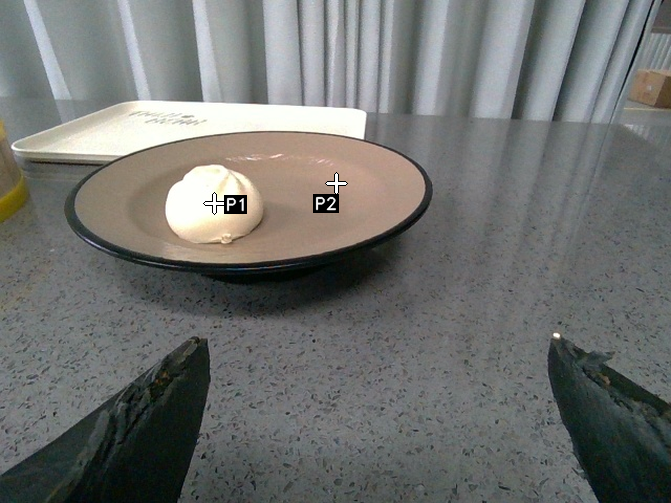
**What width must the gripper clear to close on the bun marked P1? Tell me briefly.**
About 2.2 inches.

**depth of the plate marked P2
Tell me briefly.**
About 12.5 inches.

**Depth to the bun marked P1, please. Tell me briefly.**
Roughly 9.1 inches.

